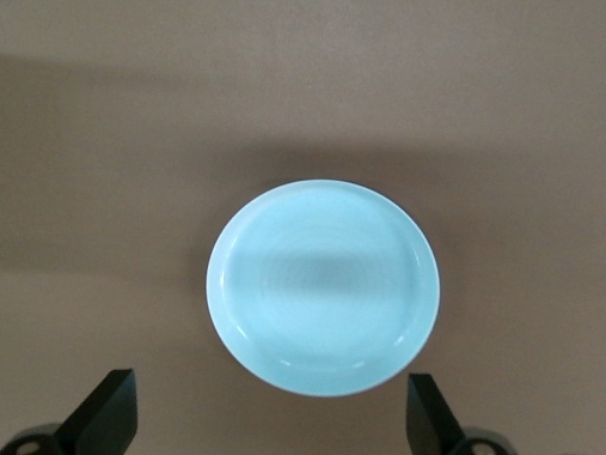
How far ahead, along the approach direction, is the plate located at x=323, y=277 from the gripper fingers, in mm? 217
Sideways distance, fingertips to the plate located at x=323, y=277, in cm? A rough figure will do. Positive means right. 3
